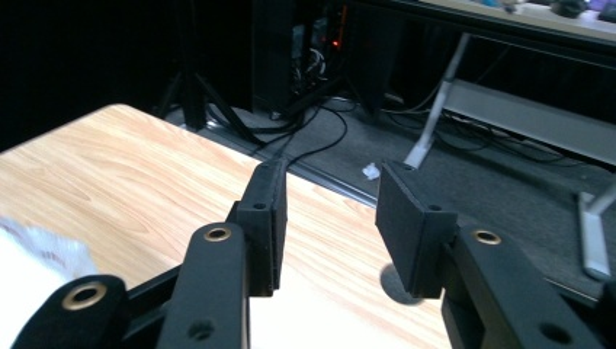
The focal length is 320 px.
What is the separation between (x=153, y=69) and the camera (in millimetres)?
1298

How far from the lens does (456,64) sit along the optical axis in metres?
1.31

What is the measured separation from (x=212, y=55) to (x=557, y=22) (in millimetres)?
1243

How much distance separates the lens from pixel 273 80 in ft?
5.02

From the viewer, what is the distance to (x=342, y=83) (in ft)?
6.50

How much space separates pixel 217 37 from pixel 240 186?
3.841 feet

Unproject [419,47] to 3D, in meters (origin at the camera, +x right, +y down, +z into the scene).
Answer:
(0.603, -0.686, 1.699)

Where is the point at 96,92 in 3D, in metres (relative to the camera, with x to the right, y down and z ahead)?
(-0.767, -0.298, 1.140)

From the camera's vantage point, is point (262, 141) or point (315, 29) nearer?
point (262, 141)

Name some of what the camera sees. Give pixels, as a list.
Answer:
- cloth [32, 268]

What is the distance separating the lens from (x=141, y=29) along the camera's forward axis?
1.19m

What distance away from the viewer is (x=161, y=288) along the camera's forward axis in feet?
0.21

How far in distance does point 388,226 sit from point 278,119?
165.5cm

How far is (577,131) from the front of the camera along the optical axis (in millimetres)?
1246

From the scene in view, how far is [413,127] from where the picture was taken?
1775 millimetres

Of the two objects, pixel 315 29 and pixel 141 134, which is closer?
pixel 141 134

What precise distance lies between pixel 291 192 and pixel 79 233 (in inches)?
9.76

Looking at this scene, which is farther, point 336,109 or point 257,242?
point 336,109
